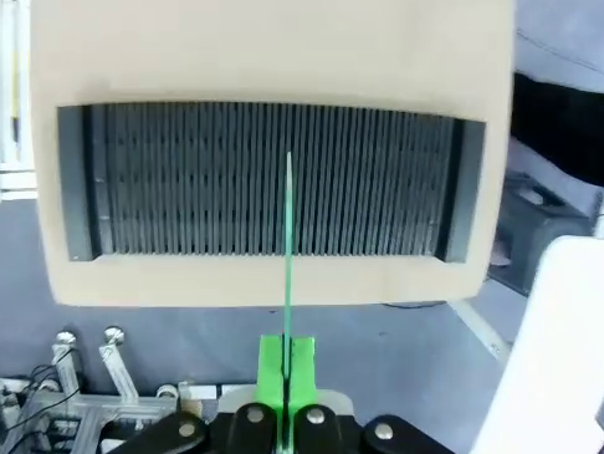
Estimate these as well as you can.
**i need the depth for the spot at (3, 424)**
1.605 m.

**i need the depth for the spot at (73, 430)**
1.438 m.

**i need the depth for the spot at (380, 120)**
0.498 m.

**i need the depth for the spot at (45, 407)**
1.451 m.

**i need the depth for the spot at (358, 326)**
1.695 m.

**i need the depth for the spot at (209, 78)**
0.476 m.

